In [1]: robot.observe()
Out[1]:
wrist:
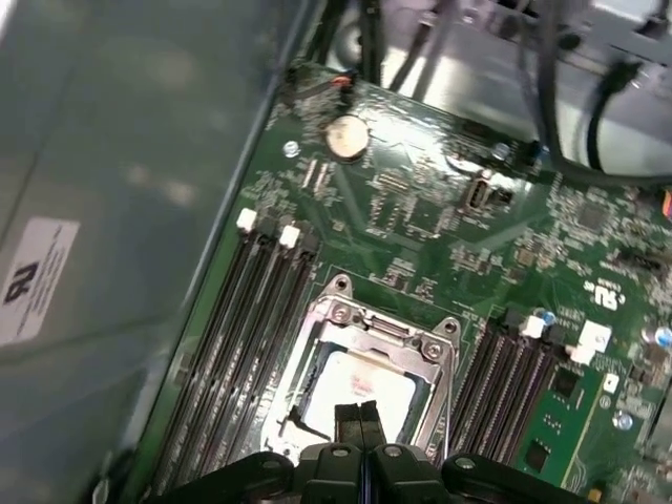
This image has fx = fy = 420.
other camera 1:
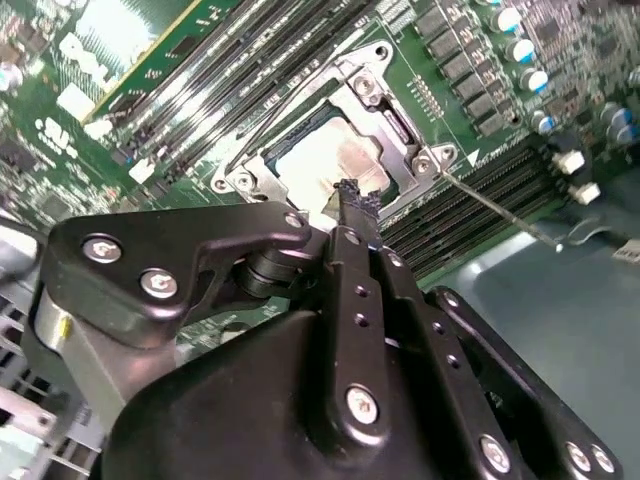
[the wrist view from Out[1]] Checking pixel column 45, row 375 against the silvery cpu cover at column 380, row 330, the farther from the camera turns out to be the silvery cpu cover at column 380, row 330.
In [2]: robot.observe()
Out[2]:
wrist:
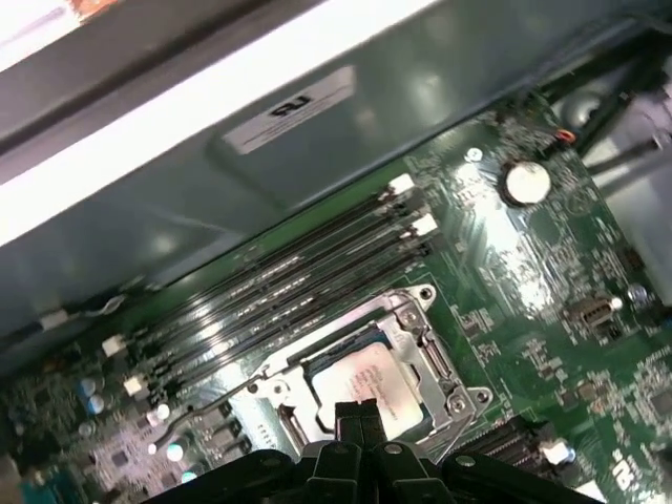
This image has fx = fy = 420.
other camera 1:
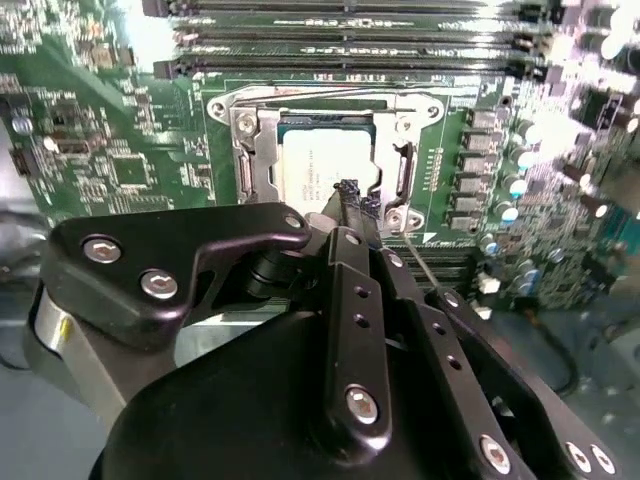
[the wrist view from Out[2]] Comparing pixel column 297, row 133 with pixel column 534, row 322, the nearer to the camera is pixel column 297, row 133.
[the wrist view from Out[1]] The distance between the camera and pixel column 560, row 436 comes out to 6.8in.
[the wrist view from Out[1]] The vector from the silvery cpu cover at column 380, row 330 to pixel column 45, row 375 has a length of 5.1in.
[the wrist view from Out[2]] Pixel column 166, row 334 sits 7.8in from the camera.
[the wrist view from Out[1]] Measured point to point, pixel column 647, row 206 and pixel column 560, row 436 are 4.6in apart.
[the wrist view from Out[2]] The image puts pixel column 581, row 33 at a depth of 6.4in.
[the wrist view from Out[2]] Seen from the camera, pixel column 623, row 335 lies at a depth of 7.7in.
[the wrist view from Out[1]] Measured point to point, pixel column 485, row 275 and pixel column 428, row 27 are 5.2in apart.
